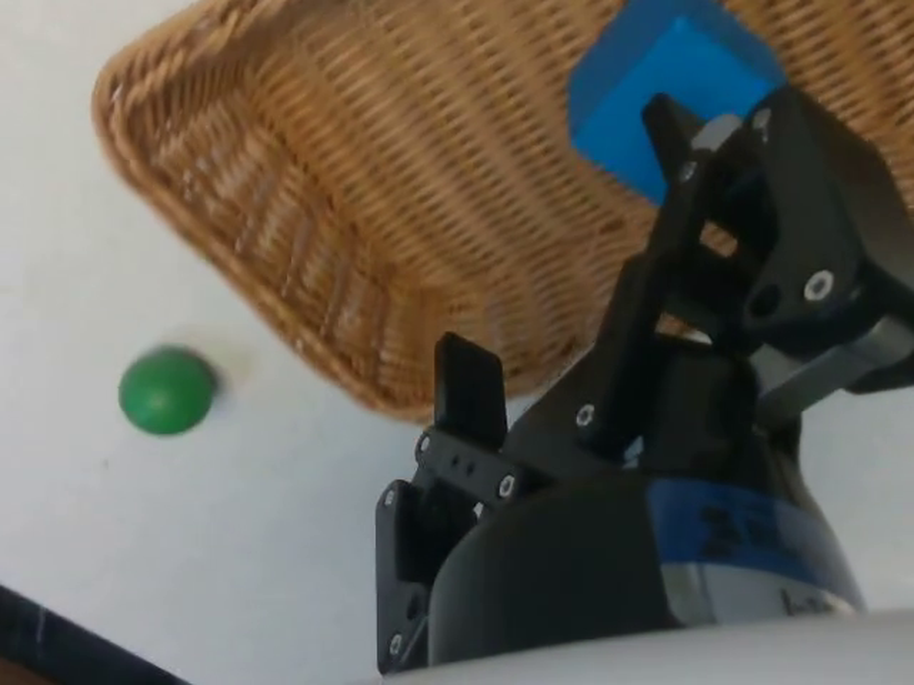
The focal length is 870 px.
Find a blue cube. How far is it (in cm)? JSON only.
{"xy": [667, 87], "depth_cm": 25.5}
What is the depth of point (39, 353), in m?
0.459
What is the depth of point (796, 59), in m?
0.306
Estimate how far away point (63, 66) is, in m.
0.348
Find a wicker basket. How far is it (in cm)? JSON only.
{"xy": [357, 216], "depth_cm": 36.3}
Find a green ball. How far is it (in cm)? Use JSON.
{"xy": [167, 393], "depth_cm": 42.0}
